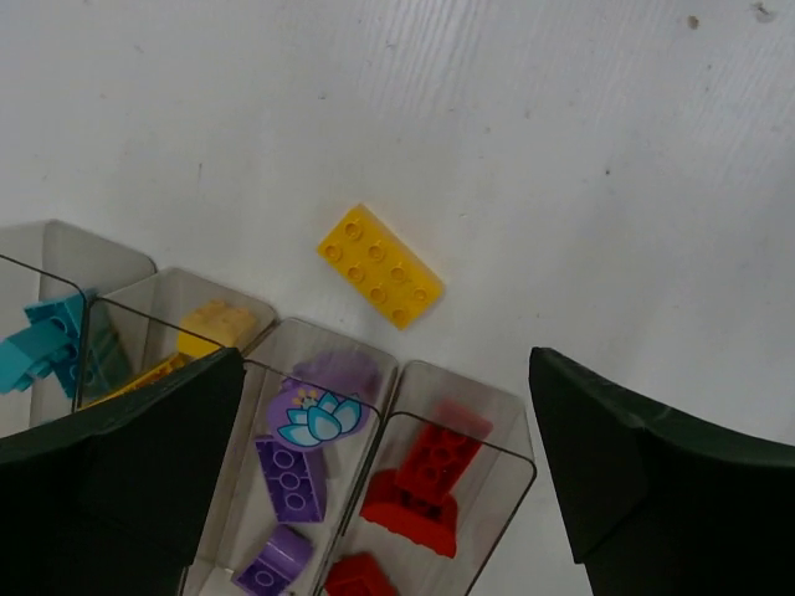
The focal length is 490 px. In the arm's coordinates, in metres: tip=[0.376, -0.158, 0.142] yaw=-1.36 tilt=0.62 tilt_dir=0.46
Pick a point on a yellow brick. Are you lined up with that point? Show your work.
Yellow brick: pixel (365, 253)
Going straight down, the gripper lands at: (426, 277)
Gap right in the picture: about -0.030 m
Gap up in the picture: about 0.013 m
Picture right, in the arm's axes = (cos(yaw), sin(yaw)) = (cos(-1.36), sin(-1.36)) = (0.209, -0.978)
Picture up, in the arm's axes = (-sin(yaw), cos(yaw)) = (0.978, 0.209)
Move = gap right * picture right + gap up * picture up = -0.030 * (0.209, -0.978) + 0.013 * (0.978, 0.209) = (0.006, 0.032) m
Goal = tip + move = (0.376, -0.158) + (0.006, 0.032) = (0.382, -0.126) m
Length of the move = sqrt(0.006^2 + 0.032^2) = 0.033 m
Lined up (within 0.02 m)? 0.033 >= 0.02, so no
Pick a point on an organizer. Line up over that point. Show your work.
Organizer: pixel (54, 261)
Going straight down, the gripper lands at: (426, 277)
Gap right in the picture: about -0.191 m
Gap up in the picture: about 0.010 m
Picture right, in the arm's axes = (cos(yaw), sin(yaw)) = (cos(-1.36), sin(-1.36)) = (0.209, -0.978)
Picture up, in the arm's axes = (-sin(yaw), cos(yaw)) = (0.978, 0.209)
Move = gap right * picture right + gap up * picture up = -0.191 * (0.209, -0.978) + 0.010 * (0.978, 0.209) = (-0.030, 0.189) m
Goal = tip + move = (0.376, -0.158) + (-0.030, 0.189) = (0.346, 0.031) m
Length of the move = sqrt((-0.030)^2 + 0.189^2) = 0.191 m
Already lined up (within 0.02 m)? 0.191 >= 0.02, so no
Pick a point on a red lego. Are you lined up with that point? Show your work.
Red lego: pixel (354, 576)
Going straight down, the gripper lands at: (426, 277)
Gap right in the picture: about -0.048 m
Gap up in the picture: about -0.208 m
Picture right, in the arm's axes = (cos(yaw), sin(yaw)) = (cos(-1.36), sin(-1.36)) = (0.209, -0.978)
Picture up, in the arm's axes = (-sin(yaw), cos(yaw)) = (0.978, 0.209)
Move = gap right * picture right + gap up * picture up = -0.048 * (0.209, -0.978) + (-0.208) * (0.978, 0.209) = (-0.213, 0.003) m
Goal = tip + move = (0.376, -0.158) + (-0.213, 0.003) = (0.163, -0.155) m
Length of the move = sqrt((-0.213)^2 + 0.003^2) = 0.213 m
Lined up (within 0.02 m)? 0.213 >= 0.02, so no
